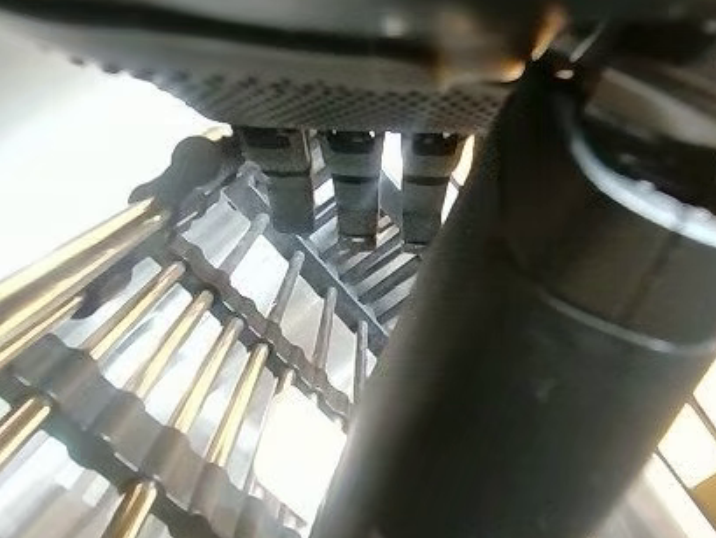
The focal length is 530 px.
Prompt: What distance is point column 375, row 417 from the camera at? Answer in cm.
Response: 7.1 centimeters

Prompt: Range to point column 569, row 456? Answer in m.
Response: 0.058 meters

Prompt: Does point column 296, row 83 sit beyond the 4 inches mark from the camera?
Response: Nope

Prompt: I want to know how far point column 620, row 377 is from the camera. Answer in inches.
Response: 2.1 inches

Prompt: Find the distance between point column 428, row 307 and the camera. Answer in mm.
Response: 64 millimeters

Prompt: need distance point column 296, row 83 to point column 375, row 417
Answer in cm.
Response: 4.4 centimeters

